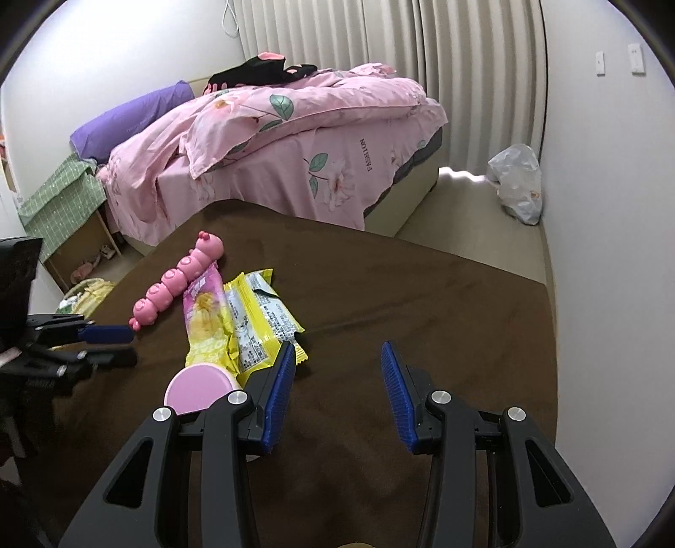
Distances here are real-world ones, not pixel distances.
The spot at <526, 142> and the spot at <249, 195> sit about 1924 mm from each other.
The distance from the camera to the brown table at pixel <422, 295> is 245 mm.
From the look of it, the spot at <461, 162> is 1665 mm from the camera.
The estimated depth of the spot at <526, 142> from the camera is 1279 mm.
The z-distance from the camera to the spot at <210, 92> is 598 mm.
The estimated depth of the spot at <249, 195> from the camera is 408 mm.
